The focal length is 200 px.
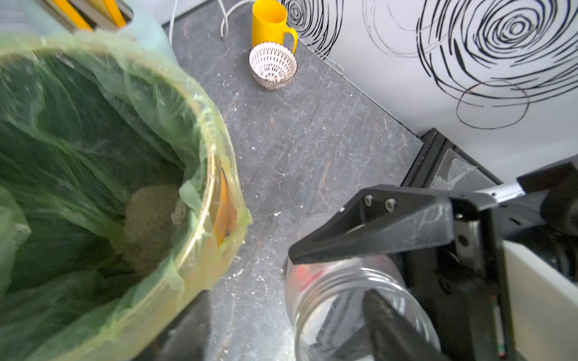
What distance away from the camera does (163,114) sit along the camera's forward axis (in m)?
0.191

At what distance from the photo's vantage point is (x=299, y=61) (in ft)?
1.871

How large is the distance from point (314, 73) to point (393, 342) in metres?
0.602

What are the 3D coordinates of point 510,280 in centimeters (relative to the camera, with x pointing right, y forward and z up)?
(10.8, 9.7, -4.4)

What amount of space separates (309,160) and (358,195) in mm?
338

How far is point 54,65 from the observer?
0.563ft

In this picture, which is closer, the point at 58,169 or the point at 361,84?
the point at 58,169

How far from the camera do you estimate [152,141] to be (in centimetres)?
25.1

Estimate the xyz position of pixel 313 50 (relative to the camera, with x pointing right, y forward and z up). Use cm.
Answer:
(8.6, 64.8, 39.8)

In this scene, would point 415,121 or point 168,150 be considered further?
point 415,121

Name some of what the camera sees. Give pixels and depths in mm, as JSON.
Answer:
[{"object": "empty jar", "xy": [338, 300], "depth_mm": 96}]

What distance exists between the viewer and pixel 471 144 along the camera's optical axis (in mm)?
541

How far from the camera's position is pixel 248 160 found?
1.471 feet

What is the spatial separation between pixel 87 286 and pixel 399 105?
0.731 meters

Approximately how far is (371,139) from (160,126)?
0.476 metres

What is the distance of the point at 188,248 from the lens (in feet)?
0.435

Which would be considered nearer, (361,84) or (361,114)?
(361,114)

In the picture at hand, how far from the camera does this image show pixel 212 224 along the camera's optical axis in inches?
5.79
